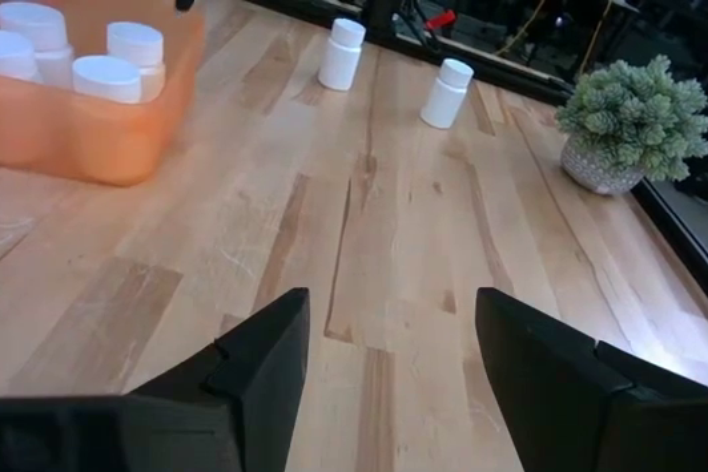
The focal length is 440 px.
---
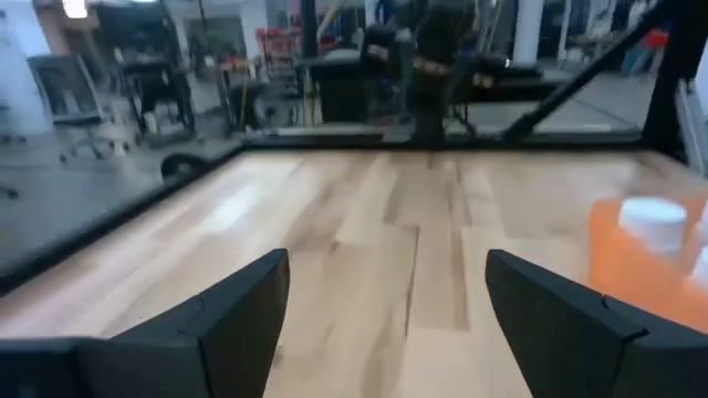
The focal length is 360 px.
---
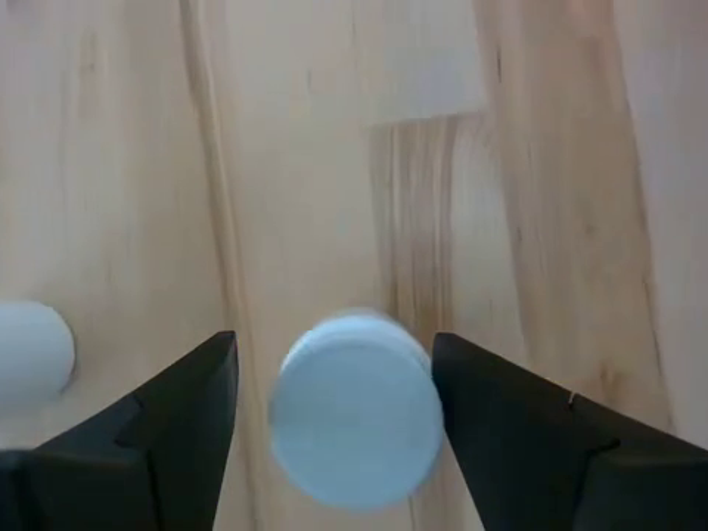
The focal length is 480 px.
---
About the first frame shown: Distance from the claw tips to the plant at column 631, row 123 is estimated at 45.0 centimetres.
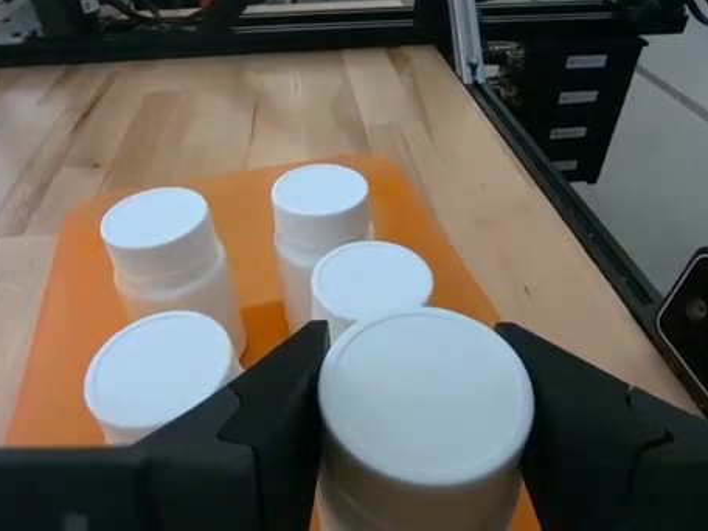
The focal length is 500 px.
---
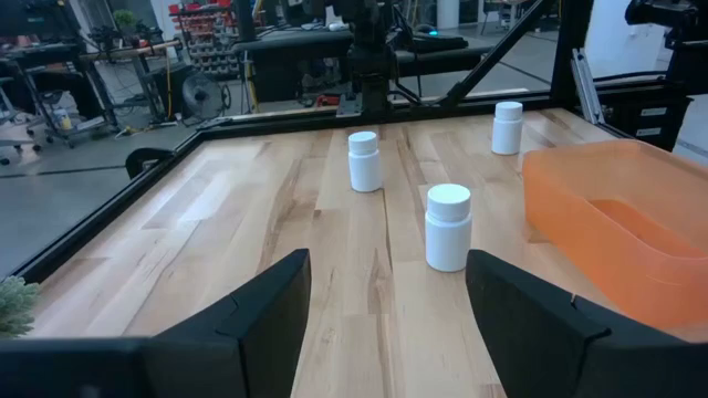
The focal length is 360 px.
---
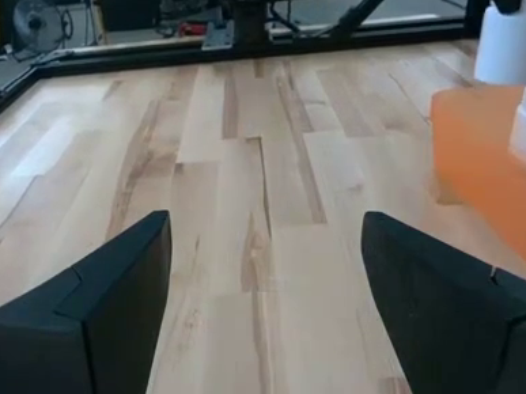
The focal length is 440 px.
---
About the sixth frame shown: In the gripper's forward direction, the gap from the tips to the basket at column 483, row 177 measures 19.0 centimetres.
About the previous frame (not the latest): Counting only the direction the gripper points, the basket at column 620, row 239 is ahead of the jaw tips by 13.1 centimetres.
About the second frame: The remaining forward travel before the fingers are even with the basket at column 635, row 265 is 12.0 centimetres.
